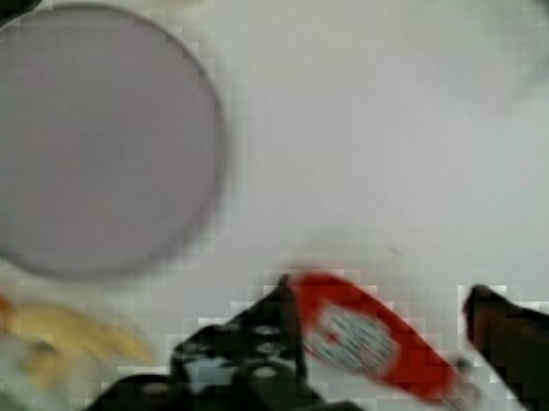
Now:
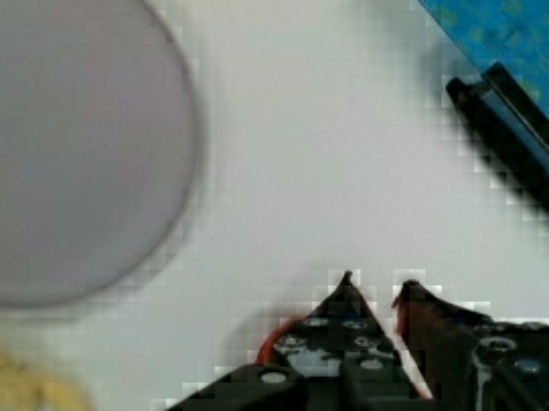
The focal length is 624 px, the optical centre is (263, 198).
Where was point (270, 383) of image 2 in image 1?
on the gripper
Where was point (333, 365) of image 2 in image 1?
on the gripper
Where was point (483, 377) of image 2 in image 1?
on the gripper
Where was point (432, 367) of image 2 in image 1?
on the gripper
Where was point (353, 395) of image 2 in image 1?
on the gripper
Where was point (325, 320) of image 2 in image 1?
on the gripper
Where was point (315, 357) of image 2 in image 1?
on the gripper
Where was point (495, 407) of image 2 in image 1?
on the gripper
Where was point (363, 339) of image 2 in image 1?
on the gripper
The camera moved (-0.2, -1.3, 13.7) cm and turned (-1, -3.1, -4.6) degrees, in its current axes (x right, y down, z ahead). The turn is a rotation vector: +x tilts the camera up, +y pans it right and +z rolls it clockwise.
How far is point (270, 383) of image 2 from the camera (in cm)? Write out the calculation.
Same point in image 1: it moves with the camera, so can't triangulate
Depth ≈ 10.5 cm
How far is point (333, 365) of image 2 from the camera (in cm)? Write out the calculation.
Same point in image 1: it moves with the camera, so can't triangulate
Depth ≈ 11.2 cm
